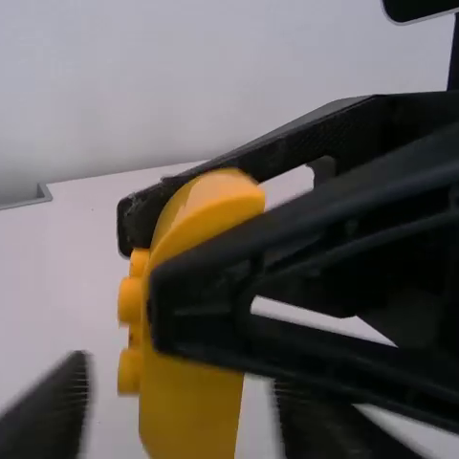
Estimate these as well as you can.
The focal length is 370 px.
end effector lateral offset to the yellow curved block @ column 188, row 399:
Right 1 mm.
